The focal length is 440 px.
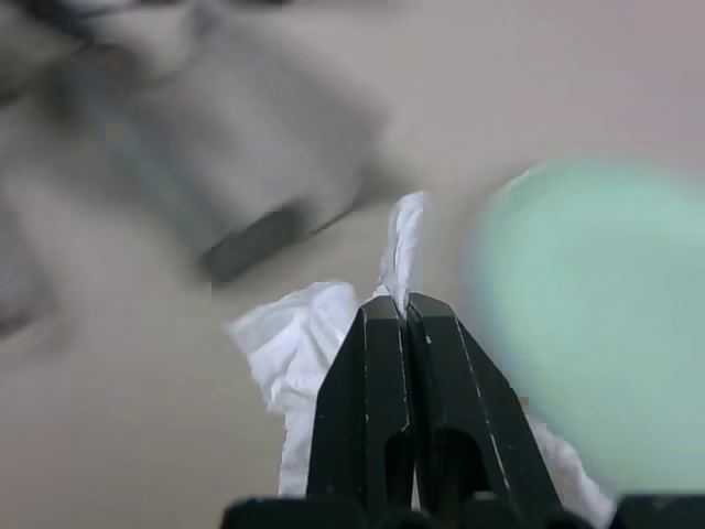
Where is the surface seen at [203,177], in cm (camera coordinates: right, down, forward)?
(-6.8, -4.1, 20.4)

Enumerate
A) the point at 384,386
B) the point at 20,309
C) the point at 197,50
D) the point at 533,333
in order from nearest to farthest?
the point at 384,386
the point at 20,309
the point at 533,333
the point at 197,50

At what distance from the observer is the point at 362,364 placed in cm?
7.2

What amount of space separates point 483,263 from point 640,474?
0.104m

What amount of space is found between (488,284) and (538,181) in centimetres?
8.9

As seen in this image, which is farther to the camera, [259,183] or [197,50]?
[197,50]

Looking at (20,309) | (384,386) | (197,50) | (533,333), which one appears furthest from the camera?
(197,50)

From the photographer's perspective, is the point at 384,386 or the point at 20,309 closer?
the point at 384,386

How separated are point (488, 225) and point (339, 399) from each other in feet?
0.581

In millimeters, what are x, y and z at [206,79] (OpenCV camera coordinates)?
(-79, -104, 243)

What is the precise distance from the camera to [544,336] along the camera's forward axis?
0.631ft

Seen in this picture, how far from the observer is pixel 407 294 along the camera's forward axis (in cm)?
9.3

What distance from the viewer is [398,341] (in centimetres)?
7.6

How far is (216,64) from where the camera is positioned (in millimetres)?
250

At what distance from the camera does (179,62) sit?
0.247m

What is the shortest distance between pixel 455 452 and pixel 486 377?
13 millimetres

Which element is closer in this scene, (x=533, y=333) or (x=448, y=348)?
(x=448, y=348)

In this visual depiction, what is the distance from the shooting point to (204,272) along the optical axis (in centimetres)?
18.2

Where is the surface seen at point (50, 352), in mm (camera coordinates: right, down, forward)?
(-107, 31, 155)

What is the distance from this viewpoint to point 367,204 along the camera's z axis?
0.218m

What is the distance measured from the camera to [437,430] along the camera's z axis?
0.062 m

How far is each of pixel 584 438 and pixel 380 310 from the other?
5.34 inches

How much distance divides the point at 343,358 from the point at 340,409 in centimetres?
1.1
